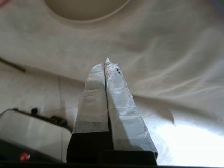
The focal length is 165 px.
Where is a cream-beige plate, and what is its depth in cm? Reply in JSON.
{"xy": [88, 1], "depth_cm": 31.1}
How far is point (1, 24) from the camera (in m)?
0.36
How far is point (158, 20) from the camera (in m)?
0.27
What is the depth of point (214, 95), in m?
0.32
